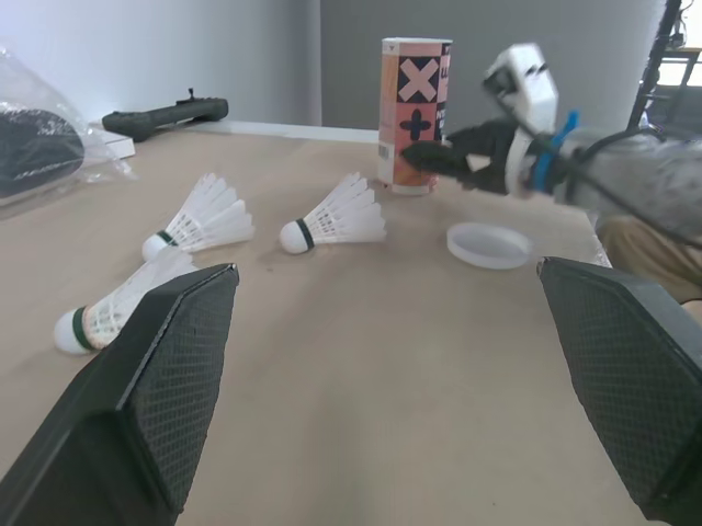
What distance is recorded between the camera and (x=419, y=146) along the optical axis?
0.430 m

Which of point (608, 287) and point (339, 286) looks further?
point (339, 286)

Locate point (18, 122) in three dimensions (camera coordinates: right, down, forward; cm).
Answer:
(-33.1, -13.9, 42.4)

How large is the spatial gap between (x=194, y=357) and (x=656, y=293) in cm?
7.7

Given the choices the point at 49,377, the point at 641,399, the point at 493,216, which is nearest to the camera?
the point at 641,399

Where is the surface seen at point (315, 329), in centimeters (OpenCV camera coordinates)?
(-2.3, 4.1, 26.7)

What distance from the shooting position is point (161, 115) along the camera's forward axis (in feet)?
2.240

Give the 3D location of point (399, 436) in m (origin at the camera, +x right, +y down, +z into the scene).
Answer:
(0.022, 0.080, 0.197)

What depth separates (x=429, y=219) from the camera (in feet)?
1.427

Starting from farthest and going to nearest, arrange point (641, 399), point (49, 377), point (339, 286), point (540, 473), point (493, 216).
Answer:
point (493, 216)
point (339, 286)
point (49, 377)
point (540, 473)
point (641, 399)

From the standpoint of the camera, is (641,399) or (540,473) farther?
(540,473)

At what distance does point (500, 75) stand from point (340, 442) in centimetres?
31.8

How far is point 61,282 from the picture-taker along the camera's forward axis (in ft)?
1.031

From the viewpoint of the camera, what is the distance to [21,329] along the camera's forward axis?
0.265 m

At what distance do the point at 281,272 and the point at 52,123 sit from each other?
33.1 cm

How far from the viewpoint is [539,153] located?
1.116 ft

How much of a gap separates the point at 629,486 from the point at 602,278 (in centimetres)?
3.4

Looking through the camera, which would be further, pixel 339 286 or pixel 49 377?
pixel 339 286

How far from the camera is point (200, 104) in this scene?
2.453 feet

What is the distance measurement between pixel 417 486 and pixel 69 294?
0.868 feet

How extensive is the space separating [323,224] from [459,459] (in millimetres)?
203

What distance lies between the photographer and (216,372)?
3.27 inches

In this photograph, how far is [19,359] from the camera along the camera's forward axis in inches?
9.56
